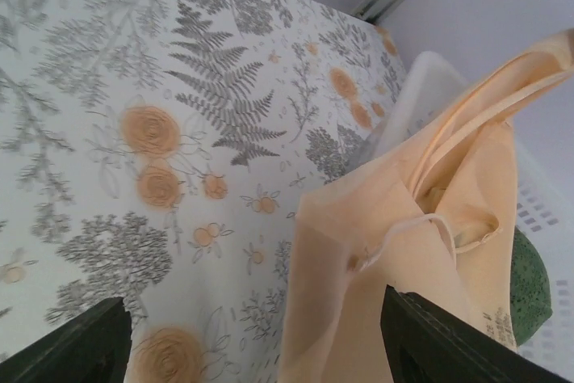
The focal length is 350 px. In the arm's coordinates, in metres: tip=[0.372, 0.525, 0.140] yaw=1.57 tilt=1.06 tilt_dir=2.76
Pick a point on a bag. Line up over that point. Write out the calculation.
Bag: pixel (405, 227)
Going straight down, the gripper lands at: (142, 346)
Offset right in the picture ≈ 0.074 m
Offset up in the picture ≈ 0.044 m
Picture right, in the arm's axes = (cos(yaw), sin(yaw)) = (cos(1.57), sin(1.57)) = (0.001, 1.000)
Picture up, in the arm's axes = (-sin(yaw), cos(yaw)) = (-1.000, 0.001)
Move = offset right × picture right + offset up × picture up = 0.074 × (0.001, 1.000) + 0.044 × (-1.000, 0.001) = (-0.044, 0.074) m
New position = tip + move = (0.372, 0.525) + (-0.044, 0.074) = (0.328, 0.599) m
Distance to move = √((-0.044)² + 0.074²) = 0.086 m
Lined up already (within 0.02 m)? 0.086 ≥ 0.02, so no
